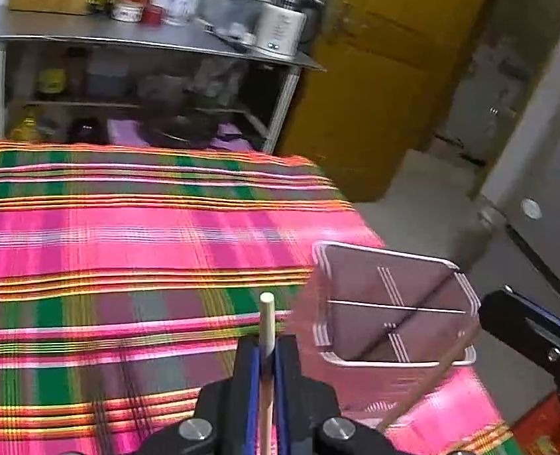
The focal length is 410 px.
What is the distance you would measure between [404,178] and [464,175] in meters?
1.029

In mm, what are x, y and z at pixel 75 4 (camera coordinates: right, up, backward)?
(-720, 809, -1170)

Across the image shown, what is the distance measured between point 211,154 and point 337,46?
1.071 metres

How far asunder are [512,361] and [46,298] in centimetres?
126.9

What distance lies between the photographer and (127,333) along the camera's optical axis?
0.347m

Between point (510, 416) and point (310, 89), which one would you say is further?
point (310, 89)

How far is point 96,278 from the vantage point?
376 mm

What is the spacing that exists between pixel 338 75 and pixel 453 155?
2437 millimetres

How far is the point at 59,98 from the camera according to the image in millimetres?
1317

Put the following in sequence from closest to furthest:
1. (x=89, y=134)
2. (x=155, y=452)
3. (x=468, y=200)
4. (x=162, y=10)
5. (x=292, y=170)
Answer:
(x=155, y=452) → (x=292, y=170) → (x=162, y=10) → (x=89, y=134) → (x=468, y=200)

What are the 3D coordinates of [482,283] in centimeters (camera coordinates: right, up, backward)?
(64.0, -17.1, -116.7)

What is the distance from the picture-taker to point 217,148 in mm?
1429

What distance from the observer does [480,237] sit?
8.043 feet

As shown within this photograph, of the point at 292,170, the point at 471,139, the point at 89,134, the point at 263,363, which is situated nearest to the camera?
the point at 263,363

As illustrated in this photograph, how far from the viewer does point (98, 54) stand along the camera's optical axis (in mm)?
1313

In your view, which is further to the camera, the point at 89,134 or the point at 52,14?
the point at 89,134

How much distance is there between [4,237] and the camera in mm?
375

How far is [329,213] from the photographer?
2.056 feet

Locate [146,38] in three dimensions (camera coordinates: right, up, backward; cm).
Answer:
(-40.7, 58.9, -111.9)

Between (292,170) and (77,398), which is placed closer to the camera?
(77,398)

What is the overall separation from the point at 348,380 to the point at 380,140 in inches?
72.09

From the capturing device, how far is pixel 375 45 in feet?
5.125

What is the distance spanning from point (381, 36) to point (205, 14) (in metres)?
0.725
